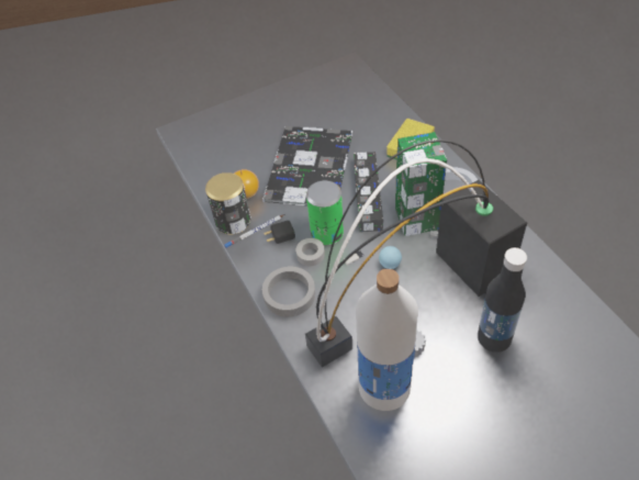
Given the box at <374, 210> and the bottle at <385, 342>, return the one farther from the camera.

The box.

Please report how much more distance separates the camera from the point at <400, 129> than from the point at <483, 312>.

1.2 feet.

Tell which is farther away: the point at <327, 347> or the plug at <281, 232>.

The plug at <281, 232>.

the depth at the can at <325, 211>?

4.1 feet.

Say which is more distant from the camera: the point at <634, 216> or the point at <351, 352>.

The point at <634, 216>.

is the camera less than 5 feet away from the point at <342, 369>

Yep.

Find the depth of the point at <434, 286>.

4.1 feet.

